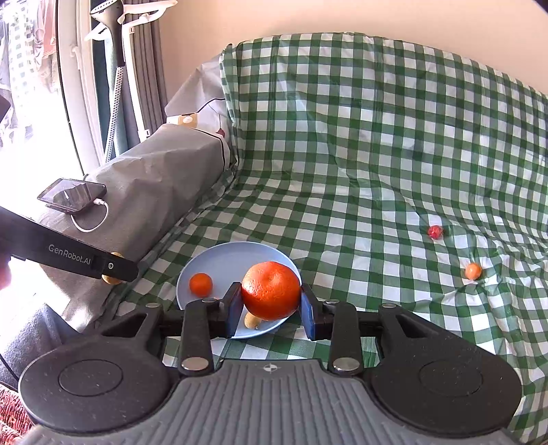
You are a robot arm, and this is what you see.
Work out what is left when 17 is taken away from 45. Taking 17 away from 45 leaves 28.
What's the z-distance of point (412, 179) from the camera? 58.0 centimetres.
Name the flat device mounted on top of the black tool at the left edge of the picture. A smartphone
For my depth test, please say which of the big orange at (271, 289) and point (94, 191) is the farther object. Point (94, 191).
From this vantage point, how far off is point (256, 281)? 12.7 centimetres.
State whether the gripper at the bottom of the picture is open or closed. Closed around an object
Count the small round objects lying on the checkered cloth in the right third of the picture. There are two small round objects there.
